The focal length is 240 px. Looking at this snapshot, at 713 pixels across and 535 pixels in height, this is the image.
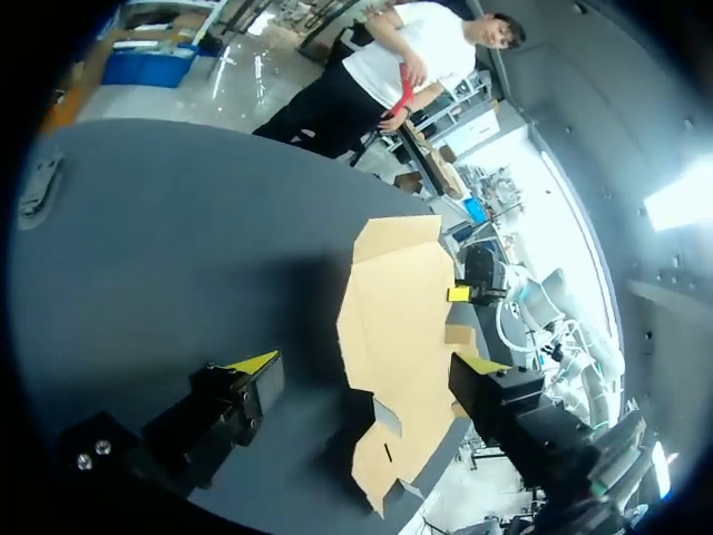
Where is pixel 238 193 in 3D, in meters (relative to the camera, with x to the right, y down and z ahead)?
(-0.171, -0.111, 0.269)

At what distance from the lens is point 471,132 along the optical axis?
126.96 inches

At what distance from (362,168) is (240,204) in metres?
2.47

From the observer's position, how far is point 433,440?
13.46 inches

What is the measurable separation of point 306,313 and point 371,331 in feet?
0.29

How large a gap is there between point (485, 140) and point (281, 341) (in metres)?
4.87

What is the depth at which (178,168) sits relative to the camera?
20.4 cm

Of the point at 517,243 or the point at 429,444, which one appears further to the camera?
the point at 517,243

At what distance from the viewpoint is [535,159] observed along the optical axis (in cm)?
349.9

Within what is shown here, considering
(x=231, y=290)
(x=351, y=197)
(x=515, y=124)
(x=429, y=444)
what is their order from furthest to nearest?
1. (x=515, y=124)
2. (x=351, y=197)
3. (x=429, y=444)
4. (x=231, y=290)

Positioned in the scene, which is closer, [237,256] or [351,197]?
[237,256]

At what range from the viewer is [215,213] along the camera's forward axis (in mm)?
233

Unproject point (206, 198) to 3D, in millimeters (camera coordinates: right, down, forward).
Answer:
(-196, -94, 228)

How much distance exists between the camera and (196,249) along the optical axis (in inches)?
7.97

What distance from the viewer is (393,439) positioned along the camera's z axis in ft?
0.92

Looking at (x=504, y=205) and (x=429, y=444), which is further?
(x=504, y=205)

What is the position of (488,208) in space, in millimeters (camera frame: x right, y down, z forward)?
(2471, -1350, 4176)

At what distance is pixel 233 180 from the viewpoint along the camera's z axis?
26.7 cm

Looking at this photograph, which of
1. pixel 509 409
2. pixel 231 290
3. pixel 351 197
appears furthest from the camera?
pixel 351 197

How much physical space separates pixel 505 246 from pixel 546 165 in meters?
2.08

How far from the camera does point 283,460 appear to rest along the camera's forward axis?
0.567ft

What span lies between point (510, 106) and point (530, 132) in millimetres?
661

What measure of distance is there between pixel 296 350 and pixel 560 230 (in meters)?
5.08
